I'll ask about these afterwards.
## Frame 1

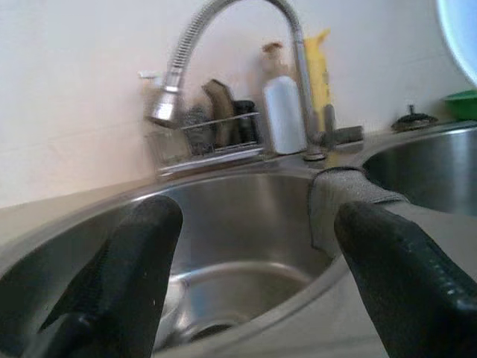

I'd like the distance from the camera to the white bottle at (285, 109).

52.9 centimeters

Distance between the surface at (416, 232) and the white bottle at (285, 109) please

47.7 centimeters

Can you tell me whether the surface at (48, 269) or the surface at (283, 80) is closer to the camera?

the surface at (48, 269)

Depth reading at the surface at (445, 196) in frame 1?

50.4 centimeters

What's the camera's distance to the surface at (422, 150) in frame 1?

50.4 centimeters

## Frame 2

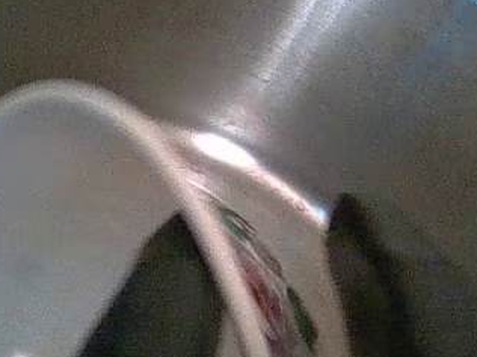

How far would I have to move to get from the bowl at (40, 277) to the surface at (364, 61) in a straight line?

23.8 centimeters

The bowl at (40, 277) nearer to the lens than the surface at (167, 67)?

yes

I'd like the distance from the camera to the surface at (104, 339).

6.7 centimeters

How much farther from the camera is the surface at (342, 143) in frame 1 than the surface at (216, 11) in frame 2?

23.5 centimeters

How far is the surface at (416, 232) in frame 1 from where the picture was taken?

7.3 centimeters

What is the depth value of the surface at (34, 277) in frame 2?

15.2 centimeters

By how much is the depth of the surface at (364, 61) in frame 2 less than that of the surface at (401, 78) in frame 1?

24.4 centimeters

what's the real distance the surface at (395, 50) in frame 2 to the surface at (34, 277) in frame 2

24.4 centimeters

